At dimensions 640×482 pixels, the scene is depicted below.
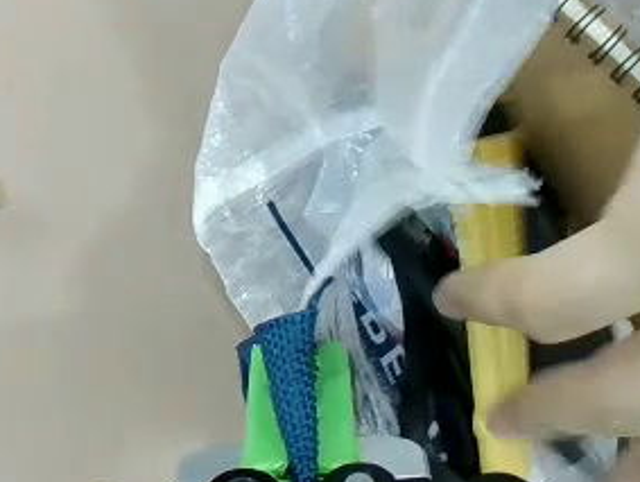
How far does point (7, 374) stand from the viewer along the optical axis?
330 millimetres

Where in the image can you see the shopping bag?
(410, 32)

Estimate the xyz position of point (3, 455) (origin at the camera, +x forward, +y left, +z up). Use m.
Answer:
(0.330, 0.136, -0.094)

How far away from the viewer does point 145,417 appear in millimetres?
343

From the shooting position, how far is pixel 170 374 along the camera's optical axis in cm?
34.5

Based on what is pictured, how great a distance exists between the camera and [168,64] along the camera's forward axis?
13.54 inches

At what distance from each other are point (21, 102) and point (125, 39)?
0.053 metres

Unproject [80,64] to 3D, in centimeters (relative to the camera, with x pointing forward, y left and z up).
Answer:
(33.6, 10.3, 7.4)

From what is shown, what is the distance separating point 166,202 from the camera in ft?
1.130

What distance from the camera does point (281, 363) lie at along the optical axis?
0.134 m

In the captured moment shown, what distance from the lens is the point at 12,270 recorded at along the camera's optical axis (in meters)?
0.331

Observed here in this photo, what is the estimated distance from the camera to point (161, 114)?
343 mm
